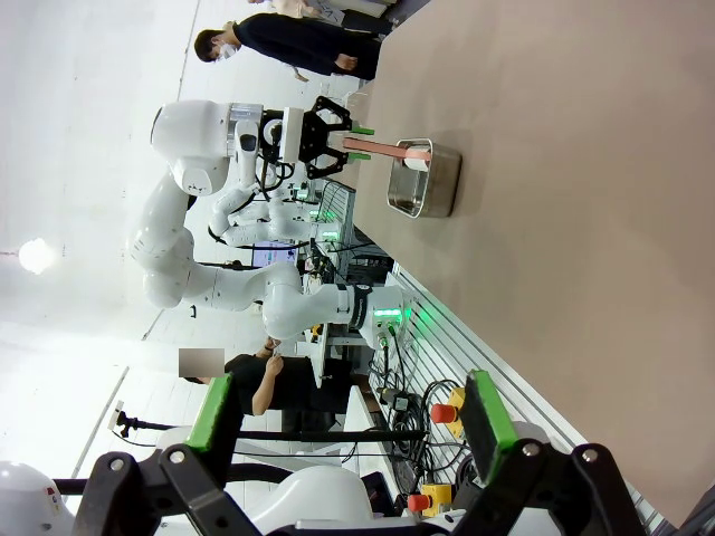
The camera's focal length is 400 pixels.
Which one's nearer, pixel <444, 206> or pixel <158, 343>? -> pixel <444, 206>
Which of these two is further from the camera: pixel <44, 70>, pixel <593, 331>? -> pixel <44, 70>
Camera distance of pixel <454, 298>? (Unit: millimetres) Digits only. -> 594
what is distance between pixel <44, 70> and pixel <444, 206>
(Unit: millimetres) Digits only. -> 5120
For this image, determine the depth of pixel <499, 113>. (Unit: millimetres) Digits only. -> 501
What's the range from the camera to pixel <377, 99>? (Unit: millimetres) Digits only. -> 1109
